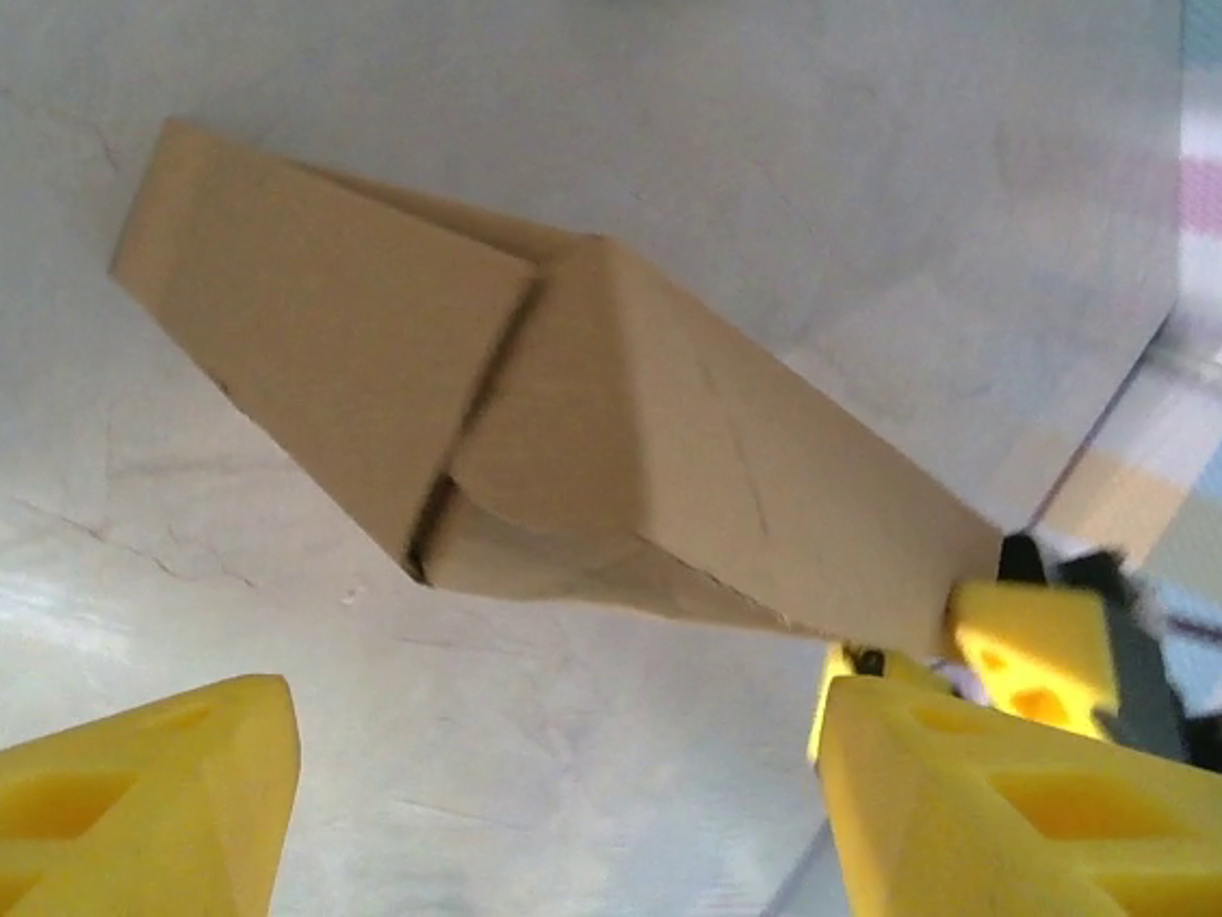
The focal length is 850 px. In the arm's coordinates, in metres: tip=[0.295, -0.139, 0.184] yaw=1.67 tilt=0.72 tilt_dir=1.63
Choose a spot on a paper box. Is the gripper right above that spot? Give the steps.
Paper box: pixel (525, 408)
Going straight down, the gripper lands at: (104, 311)
Error right in the image ≈ 0.012 m
Error up in the image ≈ 0.028 m (as if seen from straight overhead; perspective puts the point's pixel below the landing spot)
Image right, in the arm's axes = (cos(yaw), sin(yaw)) = (cos(1.67), sin(1.67)) = (-0.099, 0.995)
Image up, in the arm's axes = (-sin(yaw), cos(yaw)) = (-0.995, -0.099)
Move = error right × image right + error up × image up = 0.012 × (-0.099, 0.995) + 0.028 × (-0.995, -0.099) = (-0.029, 0.009) m
Goal = tip + move = (0.295, -0.139) + (-0.029, 0.009) = (0.266, -0.130) m
Length of the move = √((-0.029)² + 0.009²) = 0.030 m
Lined up (within 0.02 m)? 0.030 ≥ 0.02, so no
